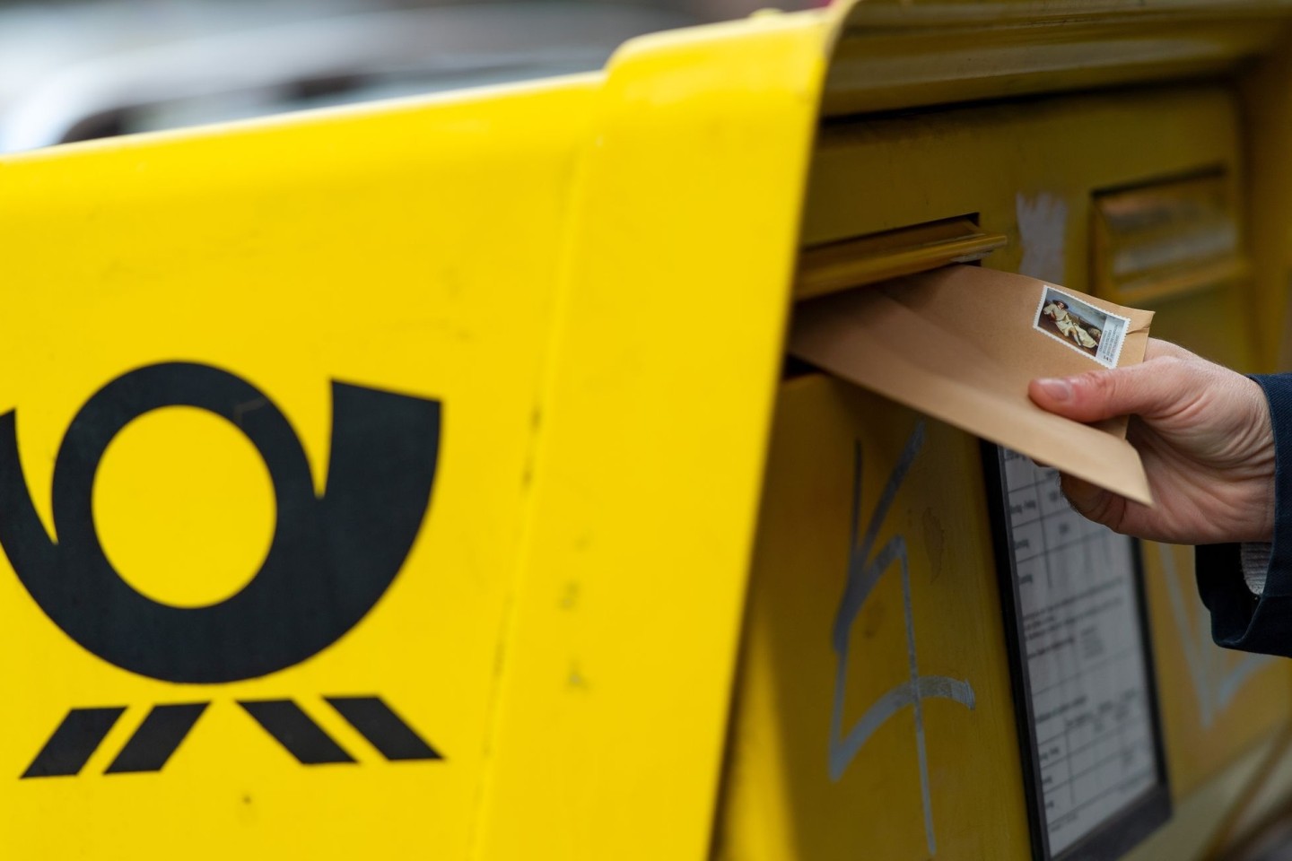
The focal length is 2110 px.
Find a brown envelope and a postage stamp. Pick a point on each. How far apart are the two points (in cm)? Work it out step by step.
Brown envelope: at (983, 359), depth: about 95.5 cm
Postage stamp: at (1082, 326), depth: about 98.1 cm
Difference in the image plane: about 5.2 cm
Depth difference = 98.1 - 95.5 = 2.6 cm
Distance = sqrt(difference in the image plane^2 + depth difference^2) = sqrt(5.2^2 + 2.6^2) = 5.8 cm
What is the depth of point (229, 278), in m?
0.96
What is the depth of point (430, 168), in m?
0.93
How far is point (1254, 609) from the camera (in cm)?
107.1
